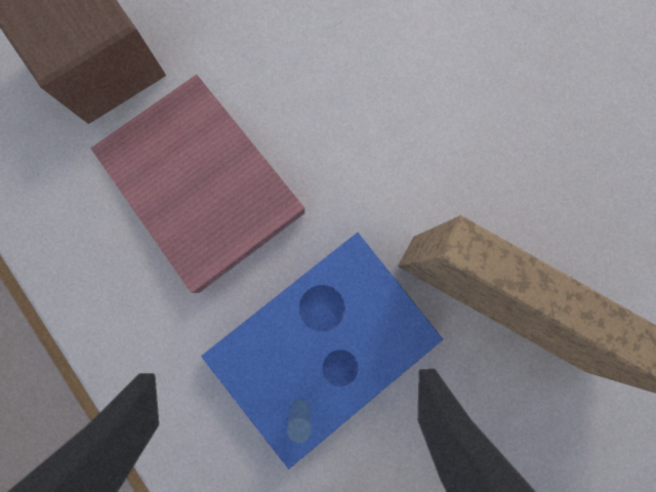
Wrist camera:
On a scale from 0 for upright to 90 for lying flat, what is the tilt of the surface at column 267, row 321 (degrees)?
90

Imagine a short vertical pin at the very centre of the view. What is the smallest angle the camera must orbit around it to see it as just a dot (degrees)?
6

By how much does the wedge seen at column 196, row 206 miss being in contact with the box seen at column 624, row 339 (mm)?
46

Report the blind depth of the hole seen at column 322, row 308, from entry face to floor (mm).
8

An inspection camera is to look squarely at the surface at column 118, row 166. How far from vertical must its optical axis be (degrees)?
11

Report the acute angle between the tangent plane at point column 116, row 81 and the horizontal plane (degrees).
90

